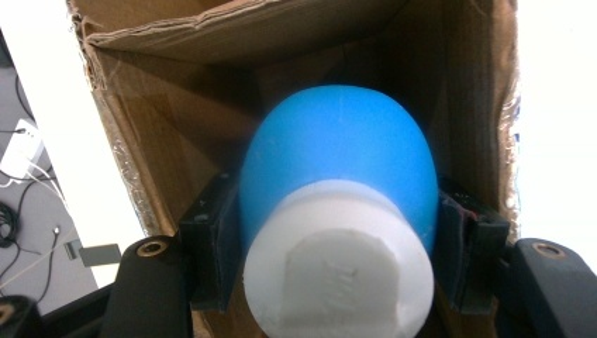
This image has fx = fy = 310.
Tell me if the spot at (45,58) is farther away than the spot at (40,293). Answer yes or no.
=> no
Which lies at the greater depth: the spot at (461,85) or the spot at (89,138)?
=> spot at (89,138)
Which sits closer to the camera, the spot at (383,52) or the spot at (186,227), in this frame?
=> spot at (186,227)
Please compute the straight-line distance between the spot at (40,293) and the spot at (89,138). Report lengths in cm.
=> 129.9
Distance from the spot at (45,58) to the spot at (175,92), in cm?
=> 25.1
